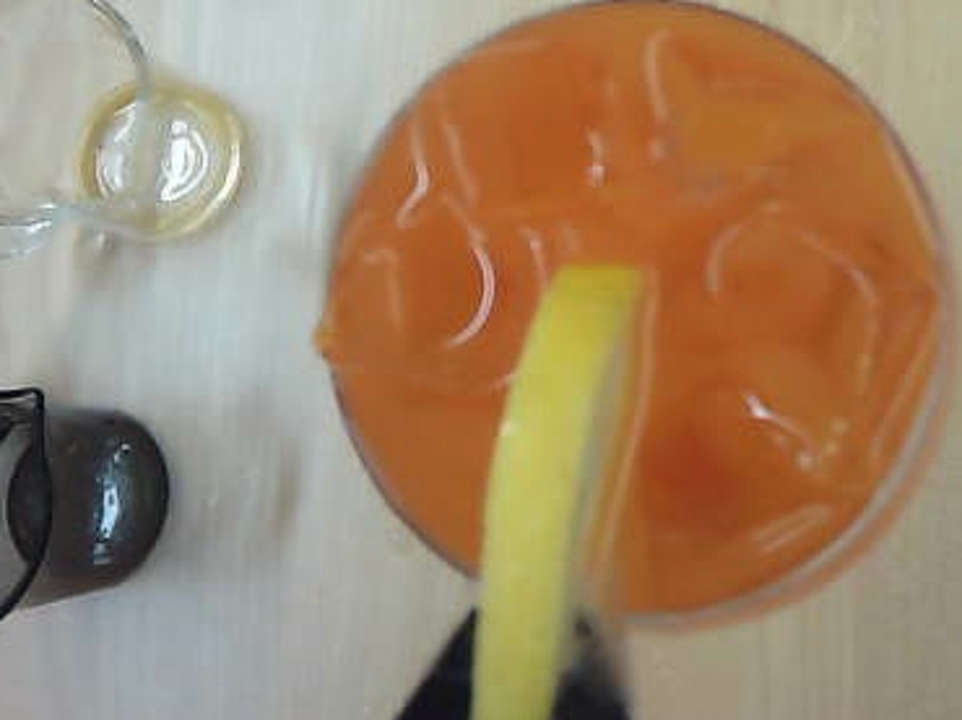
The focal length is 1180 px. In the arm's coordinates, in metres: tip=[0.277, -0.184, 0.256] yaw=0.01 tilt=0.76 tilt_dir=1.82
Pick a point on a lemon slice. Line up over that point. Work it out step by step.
Lemon slice: pixel (557, 427)
Spot straight below the gripper: (520, 662)
Gap right in the picture ≈ 0.004 m
Gap up in the picture ≈ 0.019 m
Picture right, in the arm's axes = (cos(yaw), sin(yaw)) = (cos(0.01), sin(0.01)) = (1.000, 0.010)
Picture up, in the arm's axes = (-sin(yaw), cos(yaw)) = (-0.010, 1.000)
Move = gap right × picture right + gap up × picture up = 0.004 × (1.000, 0.010) + 0.019 × (-0.010, 1.000) = (0.004, 0.019) m
Goal = tip + move = (0.277, -0.184) + (0.004, 0.019) = (0.281, -0.165) m
Length of the move = √(0.004² + 0.019²) = 0.019 m
Already lined up (within 0.02 m)? 0.019 < 0.02, so yes
